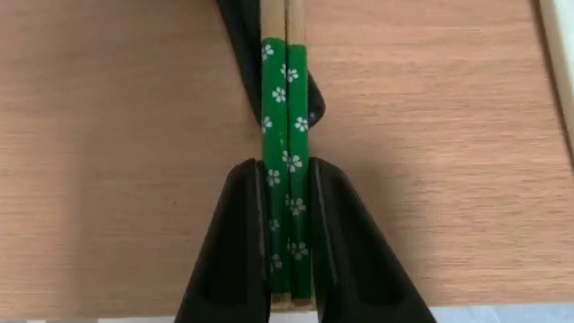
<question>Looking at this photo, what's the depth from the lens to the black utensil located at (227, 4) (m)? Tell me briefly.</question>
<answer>Roughly 0.152 meters from the viewpoint.</answer>
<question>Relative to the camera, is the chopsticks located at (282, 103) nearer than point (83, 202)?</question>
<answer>Yes.</answer>
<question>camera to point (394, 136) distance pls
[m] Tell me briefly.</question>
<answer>I'd say 0.161 meters.</answer>
